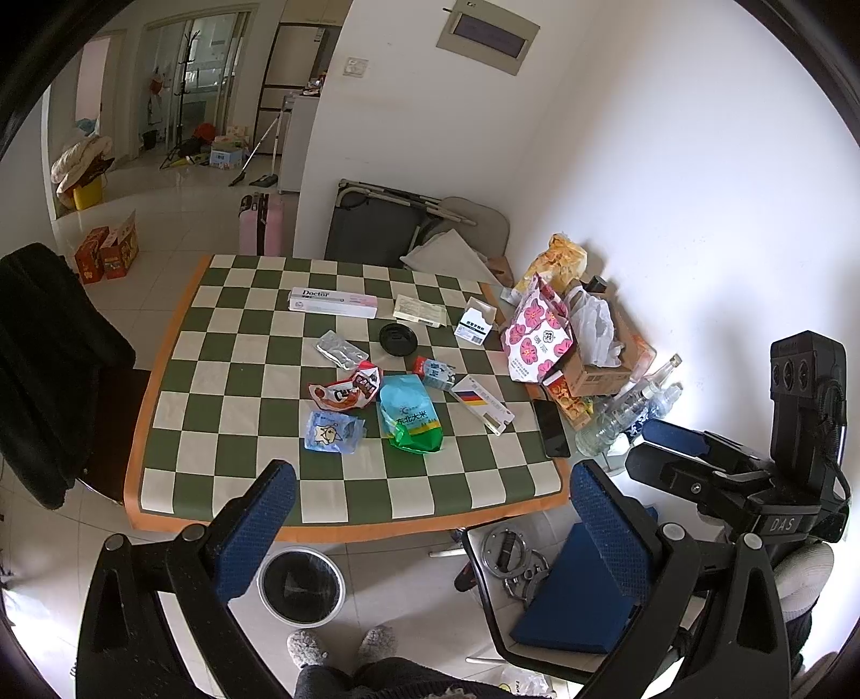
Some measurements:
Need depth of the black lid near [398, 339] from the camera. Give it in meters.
About 0.759 meters
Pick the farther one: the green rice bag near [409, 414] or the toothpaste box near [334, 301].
The toothpaste box
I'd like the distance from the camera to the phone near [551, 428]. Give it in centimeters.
About 74.6 centimeters
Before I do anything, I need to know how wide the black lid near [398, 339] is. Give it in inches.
About 3.8 inches
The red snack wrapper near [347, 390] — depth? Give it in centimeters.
About 62.5 centimeters
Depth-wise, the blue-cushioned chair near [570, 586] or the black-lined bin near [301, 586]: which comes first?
The blue-cushioned chair
